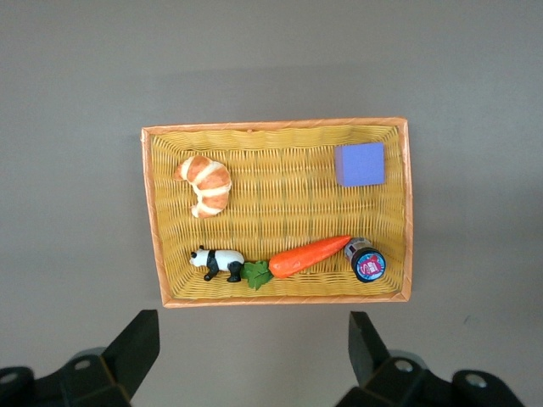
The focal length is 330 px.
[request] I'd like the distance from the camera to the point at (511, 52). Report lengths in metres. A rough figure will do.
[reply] About 0.52 m
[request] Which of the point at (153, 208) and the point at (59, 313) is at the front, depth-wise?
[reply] The point at (153, 208)
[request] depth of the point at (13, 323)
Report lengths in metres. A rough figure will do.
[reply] About 0.60 m
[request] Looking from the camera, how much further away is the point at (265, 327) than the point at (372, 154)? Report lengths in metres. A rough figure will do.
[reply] About 0.12 m
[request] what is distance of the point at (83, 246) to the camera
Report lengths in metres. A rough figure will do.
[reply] About 0.58 m
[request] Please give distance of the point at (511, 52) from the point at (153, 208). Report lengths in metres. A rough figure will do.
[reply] About 0.62 m
